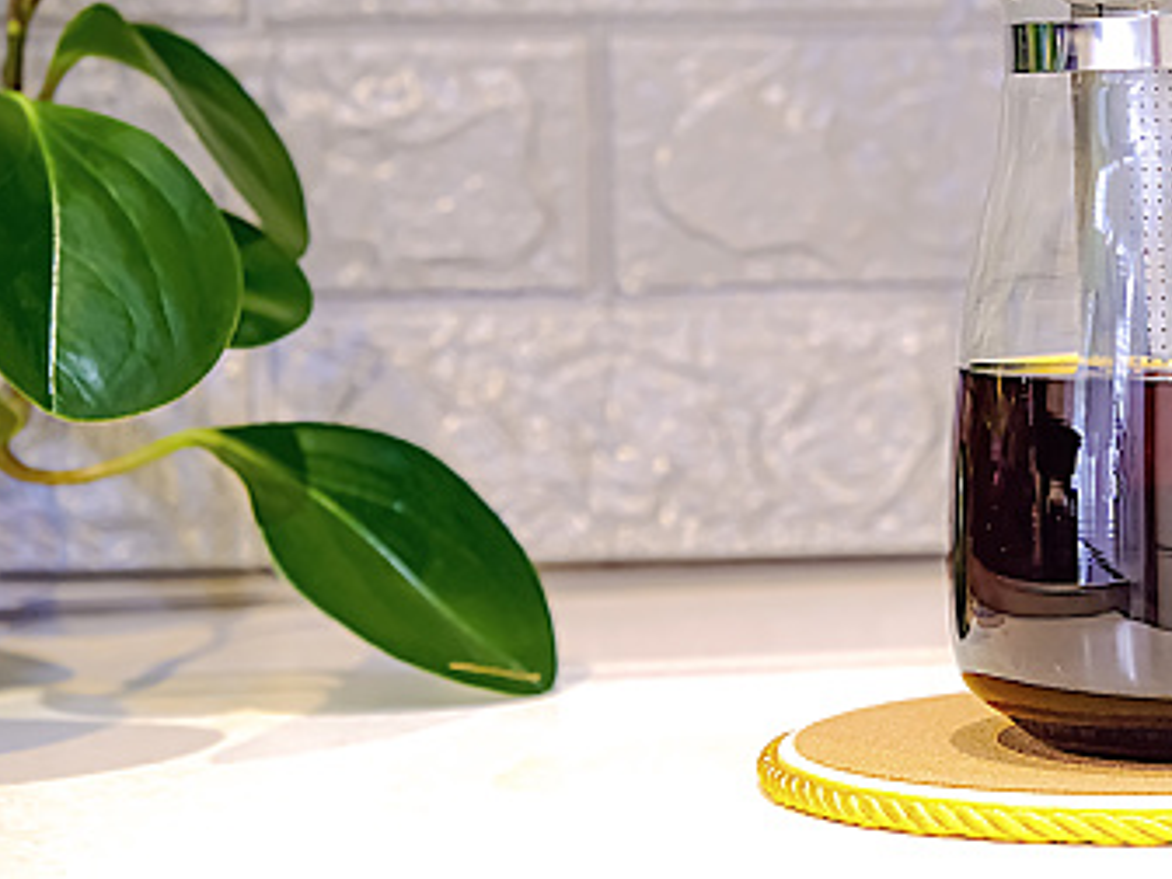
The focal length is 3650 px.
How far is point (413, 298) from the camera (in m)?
1.102
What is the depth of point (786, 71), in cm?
110.5
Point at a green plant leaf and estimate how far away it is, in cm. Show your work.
Pixel: (395, 549)
Edge pixels: (235, 427), (556, 674)
Apparent size = sqrt((556 - 235)**2 + (674 - 427)**2) = 405 px
Physical size ~ 10.4 cm
Distance = focal length * physical size / apparent size = 3650 * 10.4 / 405 = 93.7 cm
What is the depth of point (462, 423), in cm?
110.4
